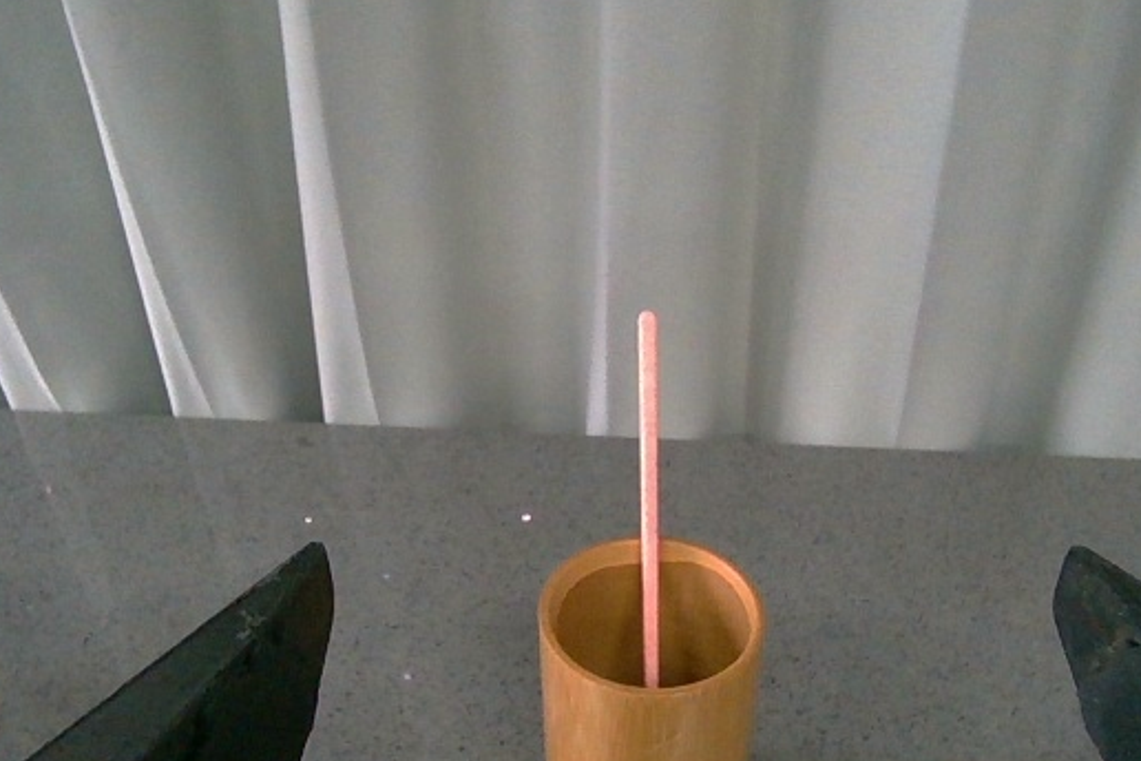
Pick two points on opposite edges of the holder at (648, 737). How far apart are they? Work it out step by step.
Actual size ≈ 7.5 cm
Edges: (545, 714), (752, 714)
Apparent size = 752 - 545 = 207 px
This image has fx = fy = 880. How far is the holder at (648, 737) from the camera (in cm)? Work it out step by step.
Depth = focal length · actual size / apparent size = 880 · 7.5 / 207 = 31.9 cm
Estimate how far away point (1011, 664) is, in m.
0.460
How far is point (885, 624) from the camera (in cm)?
48.5
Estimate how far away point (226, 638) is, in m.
0.080
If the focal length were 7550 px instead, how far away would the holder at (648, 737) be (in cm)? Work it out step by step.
Depth = focal length · actual size / apparent size = 7550 · 7.5 / 207 = 273.6 cm
